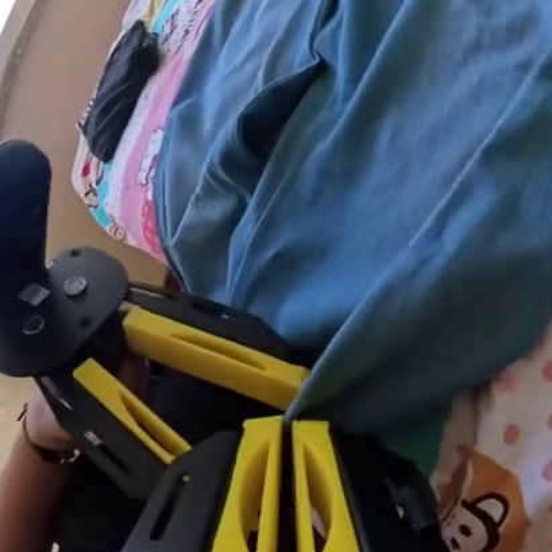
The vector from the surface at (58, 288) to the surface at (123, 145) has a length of 20 in.
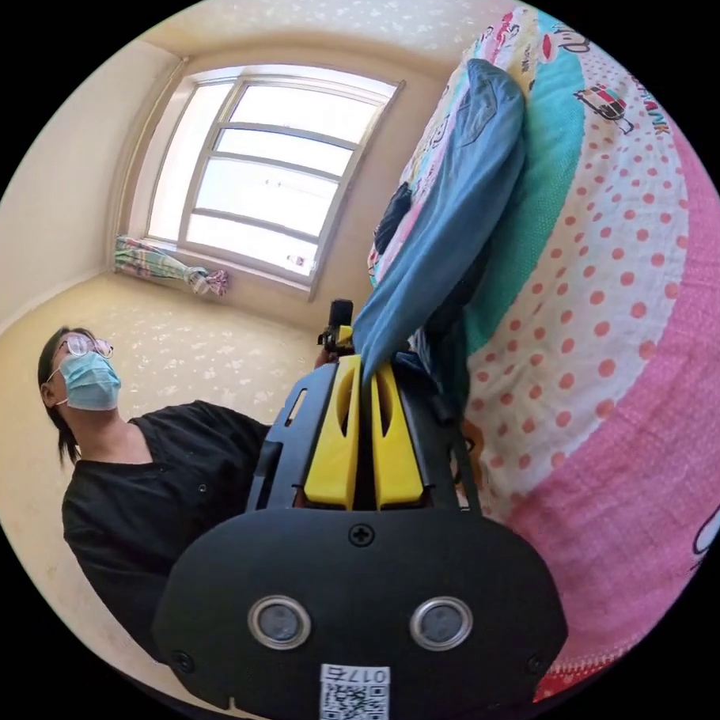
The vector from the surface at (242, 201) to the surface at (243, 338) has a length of 46 in.
